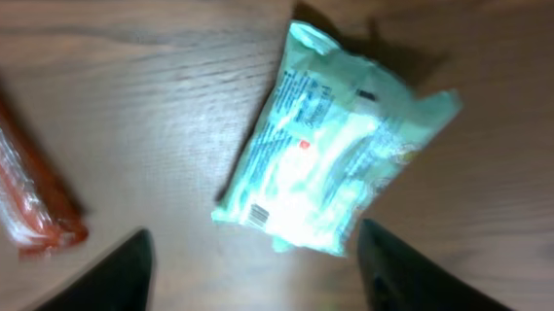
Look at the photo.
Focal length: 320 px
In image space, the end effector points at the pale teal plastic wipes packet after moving up.
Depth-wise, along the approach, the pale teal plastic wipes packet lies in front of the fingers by 2 inches.
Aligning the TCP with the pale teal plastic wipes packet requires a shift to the right.
